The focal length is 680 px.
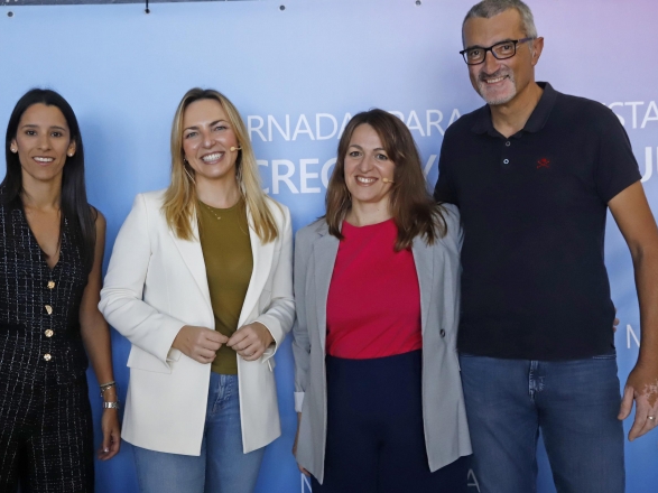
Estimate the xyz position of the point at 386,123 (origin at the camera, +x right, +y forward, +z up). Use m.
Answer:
(0.19, 2.23, 0.40)

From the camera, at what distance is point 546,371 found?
200 centimetres

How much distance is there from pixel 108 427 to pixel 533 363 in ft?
4.99

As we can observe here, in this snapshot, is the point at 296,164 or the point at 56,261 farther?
the point at 296,164

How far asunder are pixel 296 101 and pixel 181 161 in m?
0.73

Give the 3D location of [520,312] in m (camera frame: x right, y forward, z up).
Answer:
(0.57, 2.01, -0.19)

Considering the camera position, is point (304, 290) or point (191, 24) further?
point (191, 24)

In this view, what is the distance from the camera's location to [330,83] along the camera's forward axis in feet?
9.34

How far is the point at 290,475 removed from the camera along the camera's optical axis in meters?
2.88

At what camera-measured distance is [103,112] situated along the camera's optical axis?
283 cm

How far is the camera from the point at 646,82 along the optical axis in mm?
2810

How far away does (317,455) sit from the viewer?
6.80 feet

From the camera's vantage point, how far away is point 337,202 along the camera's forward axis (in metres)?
2.30

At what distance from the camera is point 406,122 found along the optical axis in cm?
285

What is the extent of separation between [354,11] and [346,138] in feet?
2.73

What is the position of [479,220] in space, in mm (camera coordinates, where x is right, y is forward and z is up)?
(464, 2103, 82)

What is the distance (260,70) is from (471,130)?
1.03m

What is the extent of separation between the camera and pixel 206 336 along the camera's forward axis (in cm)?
207

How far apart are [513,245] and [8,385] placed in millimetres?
1629

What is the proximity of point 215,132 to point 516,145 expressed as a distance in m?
0.99
